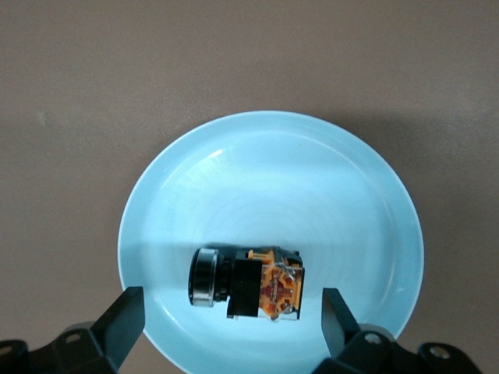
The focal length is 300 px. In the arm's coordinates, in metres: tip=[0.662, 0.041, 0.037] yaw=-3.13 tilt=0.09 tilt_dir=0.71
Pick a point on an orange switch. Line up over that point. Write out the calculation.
Orange switch: at (248, 283)
Going straight down, the gripper lands at: (235, 294)
Offset right in the image ≈ 0.007 m
Offset up in the image ≈ 0.007 m
Image right, in the arm's axes = (cos(yaw), sin(yaw)) = (cos(-3.13), sin(-3.13)) = (-1.000, -0.012)
Image up, in the arm's axes = (-sin(yaw), cos(yaw)) = (0.012, -1.000)
Move = offset right × image right + offset up × image up = 0.007 × (-1.000, -0.012) + 0.007 × (0.012, -1.000) = (-0.007, -0.007) m
New position = tip + move = (0.662, 0.041) + (-0.007, -0.007) = (0.655, 0.034) m
Distance to move = √((-0.007)² + (-0.007)²) = 0.010 m
Lined up before the move (within 0.02 m)? 0.010 < 0.02, so yes
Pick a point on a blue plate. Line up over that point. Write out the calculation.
Blue plate: at (269, 179)
Going straight down, the gripper lands at: (235, 294)
Offset right in the image ≈ 0.020 m
Offset up in the image ≈ 0.065 m
Image right, in the arm's axes = (cos(yaw), sin(yaw)) = (cos(-3.13), sin(-3.13)) = (-1.000, -0.012)
Image up, in the arm's axes = (-sin(yaw), cos(yaw)) = (0.012, -1.000)
Move = offset right × image right + offset up × image up = 0.020 × (-1.000, -0.012) + 0.065 × (0.012, -1.000) = (-0.019, -0.065) m
New position = tip + move = (0.662, 0.041) + (-0.019, -0.065) = (0.643, -0.024) m
Distance to move = √((-0.019)² + (-0.065)²) = 0.068 m
Lined up before the move (within 0.02 m)? 0.068 ≥ 0.02, so no
